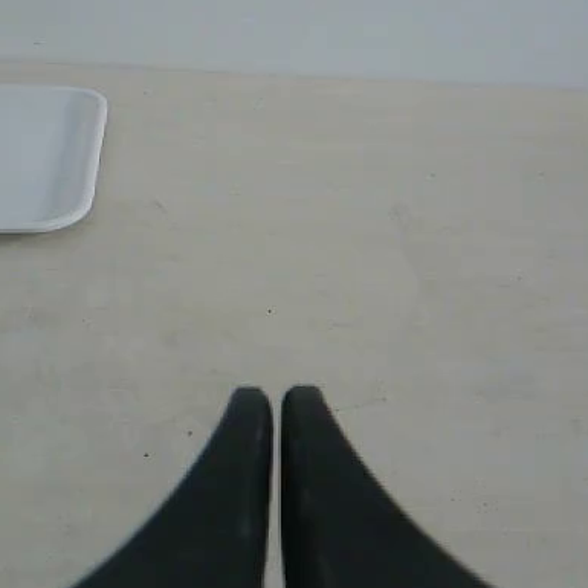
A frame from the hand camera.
Should the hand be moved left or right to match up with the tray at (32, 155)?
Answer:
left
How far in front of the end effector tip, along its axis, is the tray at (32, 155), in inches? Number only.
Answer:
16.1
